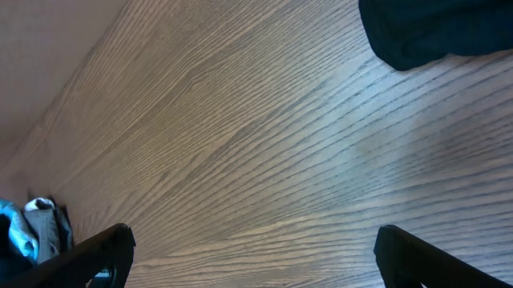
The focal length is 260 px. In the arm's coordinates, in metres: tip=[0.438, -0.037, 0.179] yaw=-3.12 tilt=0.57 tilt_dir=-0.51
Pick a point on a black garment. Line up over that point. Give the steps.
Black garment: at (419, 30)
Going straight down, the gripper lands at: (346, 153)
Error right in the picture ~ 0.052 m
Error up in the picture ~ 0.102 m
Picture right, in the arm's axes = (cos(yaw), sin(yaw)) = (cos(-3.12), sin(-3.12)) = (-1.000, -0.022)
Picture up, in the arm's axes = (-sin(yaw), cos(yaw)) = (0.022, -1.000)
Move = error right * picture right + error up * picture up = 0.052 * (-1.000, -0.022) + 0.102 * (0.022, -1.000) = (-0.050, -0.103) m
New position = tip + move = (0.438, -0.037) + (-0.050, -0.103) = (0.388, -0.140) m
Length of the move = sqrt((-0.050)**2 + (-0.103)**2) = 0.114 m
Lined up before the move (within 0.02 m)? 0.114 >= 0.02, so no
